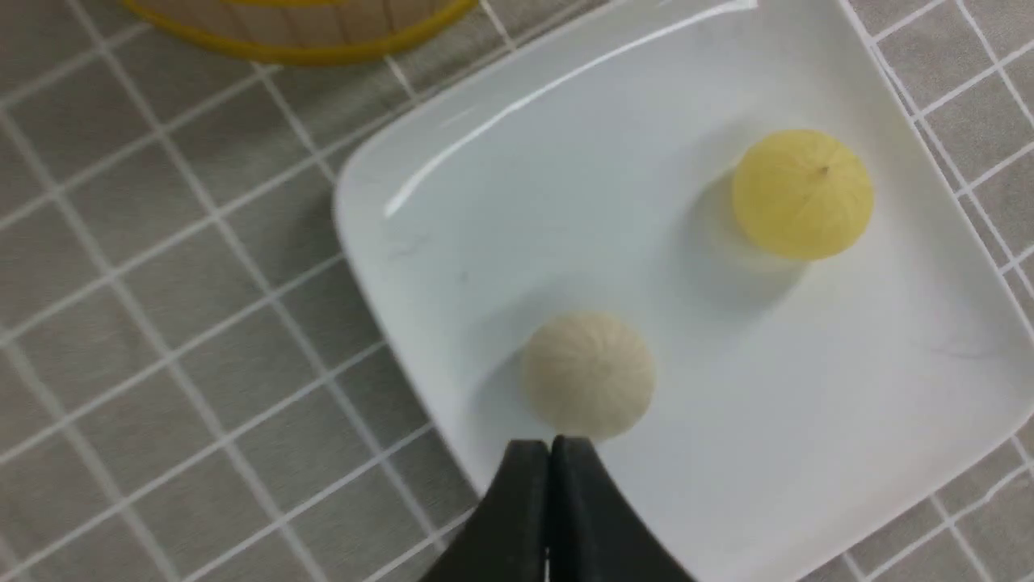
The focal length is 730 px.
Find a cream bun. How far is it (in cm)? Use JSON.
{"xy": [589, 373], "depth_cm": 27.8}
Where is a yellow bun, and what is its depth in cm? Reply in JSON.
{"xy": [802, 193], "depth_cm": 28.6}
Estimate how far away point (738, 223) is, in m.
0.322
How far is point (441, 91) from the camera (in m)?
0.313
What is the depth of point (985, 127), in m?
0.343
